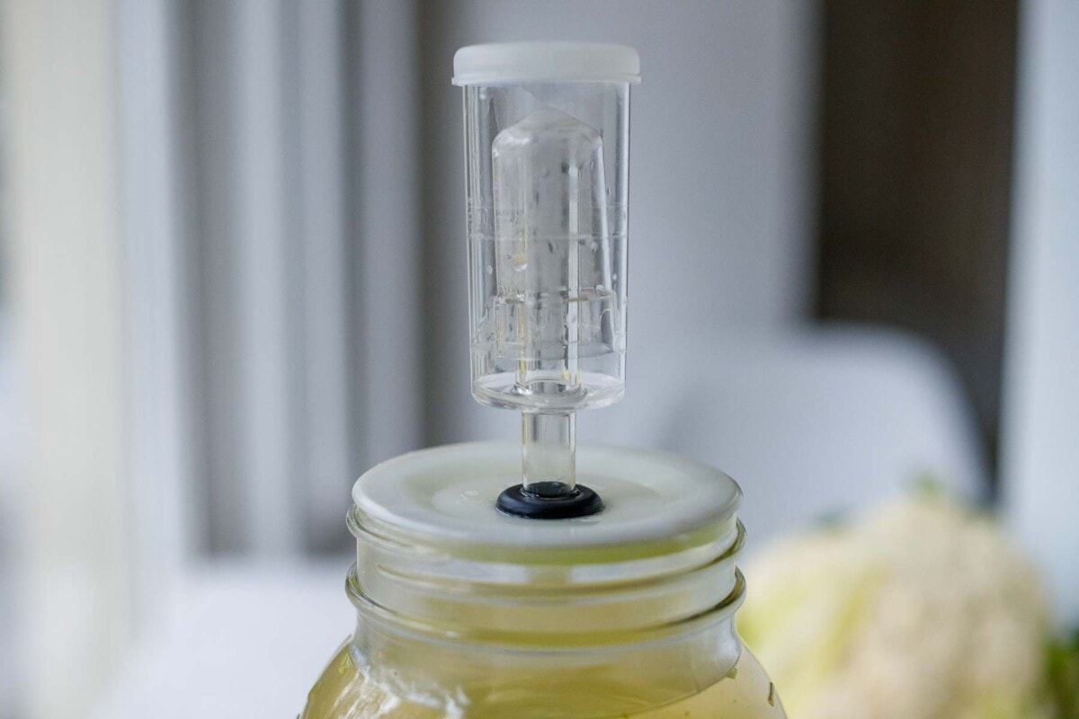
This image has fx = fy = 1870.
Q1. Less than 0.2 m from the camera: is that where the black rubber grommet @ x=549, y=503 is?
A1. no

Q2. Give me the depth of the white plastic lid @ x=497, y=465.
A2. 0.441 m

